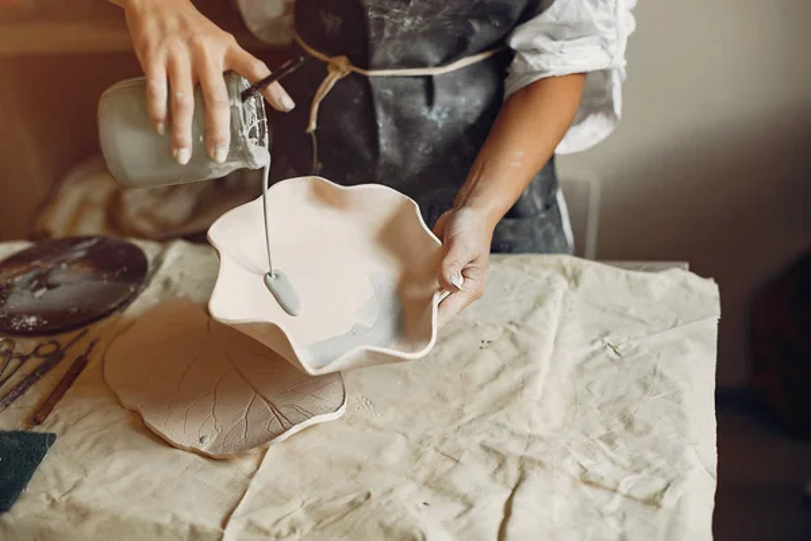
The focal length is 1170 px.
How far from the camera would you say the wooden tool on table near (62, 387) is? 1.17 m
Range to the glass jar near (156, 149)? 1.07 m
i need the depth for pixel (785, 161) 1.69 m
What's the distance from my viewpoint to the rolled clay piece near (212, 383)? 1.15 m
pixel (45, 294) vs pixel (756, 69), which is further away pixel (756, 69)
depth from camera for the white ceramic bowl near (330, 275) 1.22 m
Pixel (341, 307) is how far from the camera? 1.20 m
If you stretched a string from the white ceramic bowl near (330, 275) straight to the wooden tool on table near (62, 387), how long would it be? 0.29 m
